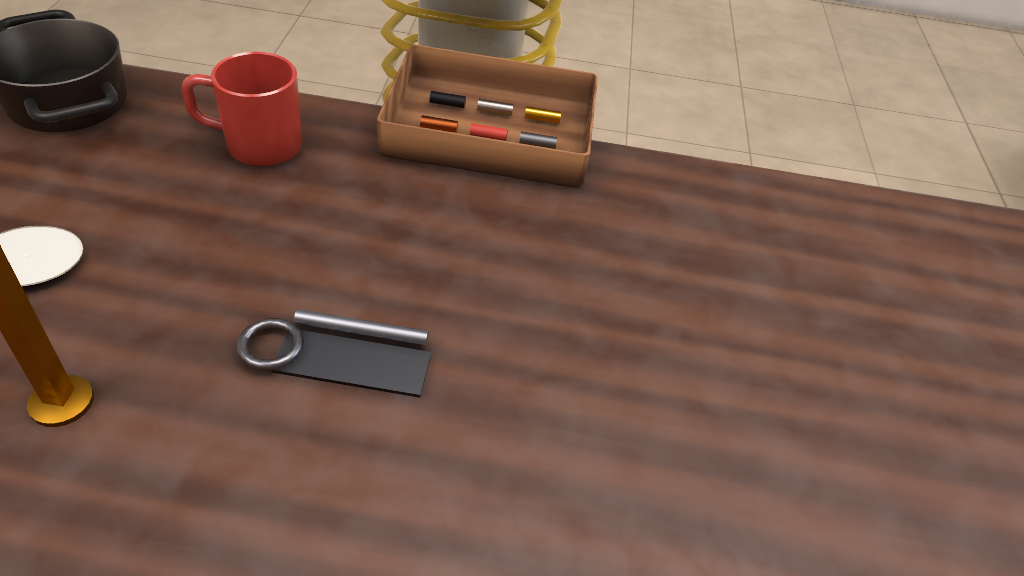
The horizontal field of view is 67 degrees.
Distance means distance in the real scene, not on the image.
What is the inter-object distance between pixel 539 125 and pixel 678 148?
4.686ft

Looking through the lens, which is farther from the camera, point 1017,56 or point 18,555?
point 1017,56

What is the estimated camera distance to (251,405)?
599 mm

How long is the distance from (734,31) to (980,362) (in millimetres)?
2290

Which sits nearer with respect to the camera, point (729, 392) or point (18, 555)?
point (18, 555)

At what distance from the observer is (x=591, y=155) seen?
0.863m

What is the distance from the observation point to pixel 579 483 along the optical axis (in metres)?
0.581

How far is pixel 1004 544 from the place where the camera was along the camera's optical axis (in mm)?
582

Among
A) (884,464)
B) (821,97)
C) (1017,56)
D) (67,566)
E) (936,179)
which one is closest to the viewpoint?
(67,566)

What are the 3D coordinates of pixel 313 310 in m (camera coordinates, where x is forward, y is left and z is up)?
(0.670, 0.170, -0.019)

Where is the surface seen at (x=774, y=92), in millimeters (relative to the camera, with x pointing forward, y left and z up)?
(2492, -838, 624)

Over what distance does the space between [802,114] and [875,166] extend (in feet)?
0.939

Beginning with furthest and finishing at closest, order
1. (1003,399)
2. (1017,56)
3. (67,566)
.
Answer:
(1017,56)
(1003,399)
(67,566)

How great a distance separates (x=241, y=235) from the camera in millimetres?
724

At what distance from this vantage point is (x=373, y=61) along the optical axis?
2.381 metres

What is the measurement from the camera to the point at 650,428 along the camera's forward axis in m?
0.622

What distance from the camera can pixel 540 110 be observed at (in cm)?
88.2

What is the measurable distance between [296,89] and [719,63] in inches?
82.75

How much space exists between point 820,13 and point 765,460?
2.751 m

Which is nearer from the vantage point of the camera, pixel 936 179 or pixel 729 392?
pixel 729 392

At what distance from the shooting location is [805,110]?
7.995 feet

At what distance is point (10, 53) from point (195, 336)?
1.414ft

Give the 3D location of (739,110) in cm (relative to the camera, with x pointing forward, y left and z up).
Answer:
(239.8, -69.9, 54.5)
